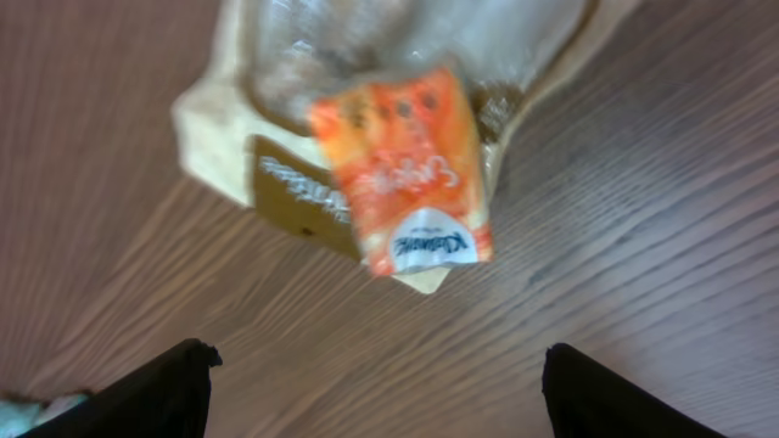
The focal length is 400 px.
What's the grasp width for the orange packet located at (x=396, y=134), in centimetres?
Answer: About 5.0 cm
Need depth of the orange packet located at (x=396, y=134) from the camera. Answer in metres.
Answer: About 0.132 m
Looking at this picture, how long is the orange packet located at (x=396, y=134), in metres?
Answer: About 0.072 m
